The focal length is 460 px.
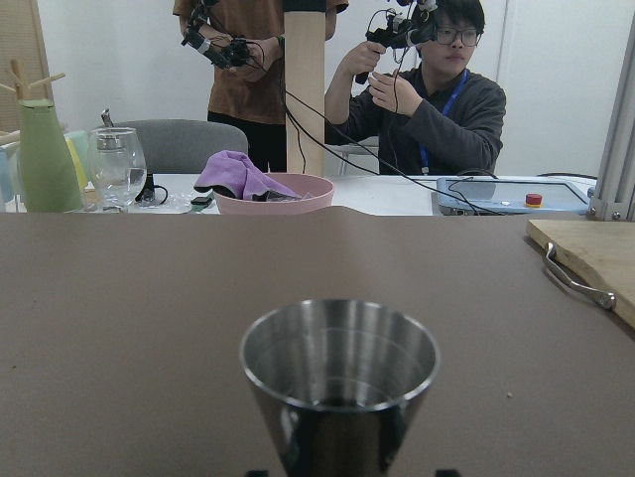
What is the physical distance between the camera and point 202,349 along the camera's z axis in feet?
1.017

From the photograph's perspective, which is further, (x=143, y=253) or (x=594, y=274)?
(x=143, y=253)

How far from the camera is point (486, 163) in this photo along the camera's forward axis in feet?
4.101

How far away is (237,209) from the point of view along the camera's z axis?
66.6 cm

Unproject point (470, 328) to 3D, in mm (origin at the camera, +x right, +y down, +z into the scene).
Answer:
(111, 64, 337)

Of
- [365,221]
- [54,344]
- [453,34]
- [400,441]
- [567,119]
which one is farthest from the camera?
[567,119]

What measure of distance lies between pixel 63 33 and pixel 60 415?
8.240ft

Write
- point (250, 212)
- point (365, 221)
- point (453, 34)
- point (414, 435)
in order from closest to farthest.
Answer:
point (414, 435) < point (365, 221) < point (250, 212) < point (453, 34)

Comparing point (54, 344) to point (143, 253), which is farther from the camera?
point (143, 253)

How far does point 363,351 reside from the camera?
0.129 metres

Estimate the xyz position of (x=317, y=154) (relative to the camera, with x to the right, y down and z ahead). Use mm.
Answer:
(-3, -216, 1151)

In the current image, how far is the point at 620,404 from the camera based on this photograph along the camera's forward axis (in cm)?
26.1

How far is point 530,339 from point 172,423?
0.241 metres

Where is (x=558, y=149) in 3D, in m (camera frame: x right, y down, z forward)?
(1.284, -0.490, 2.466)

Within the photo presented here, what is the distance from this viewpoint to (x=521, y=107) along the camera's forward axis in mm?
2384

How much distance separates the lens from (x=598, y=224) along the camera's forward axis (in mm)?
506

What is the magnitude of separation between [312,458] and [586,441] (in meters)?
0.201

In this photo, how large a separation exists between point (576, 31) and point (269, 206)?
2.301 m

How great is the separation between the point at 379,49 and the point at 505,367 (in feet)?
3.427

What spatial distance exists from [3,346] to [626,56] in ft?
2.106

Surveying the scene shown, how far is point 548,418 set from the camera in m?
0.251

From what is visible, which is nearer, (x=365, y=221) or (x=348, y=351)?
(x=348, y=351)

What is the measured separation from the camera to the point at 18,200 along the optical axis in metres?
0.718
